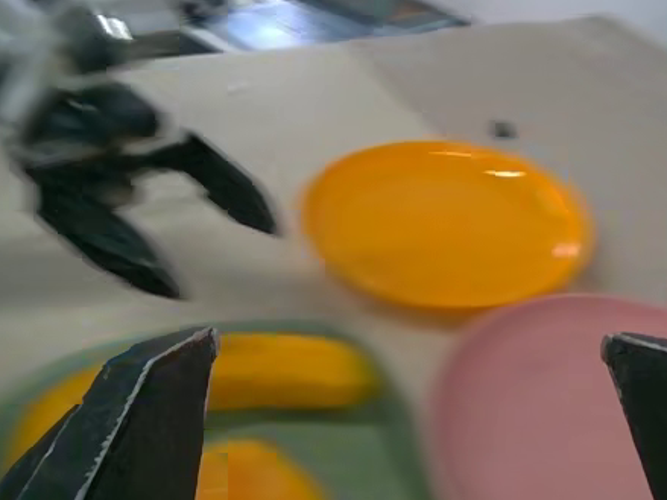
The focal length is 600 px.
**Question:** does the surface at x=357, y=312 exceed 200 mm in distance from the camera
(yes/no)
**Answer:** Yes

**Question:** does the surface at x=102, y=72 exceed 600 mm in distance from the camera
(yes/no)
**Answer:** No

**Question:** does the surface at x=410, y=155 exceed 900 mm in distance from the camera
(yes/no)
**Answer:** No

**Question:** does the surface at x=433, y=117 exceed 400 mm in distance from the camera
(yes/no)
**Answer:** Yes

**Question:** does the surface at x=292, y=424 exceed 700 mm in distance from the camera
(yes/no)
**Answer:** No

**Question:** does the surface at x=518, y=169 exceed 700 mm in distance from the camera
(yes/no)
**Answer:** No

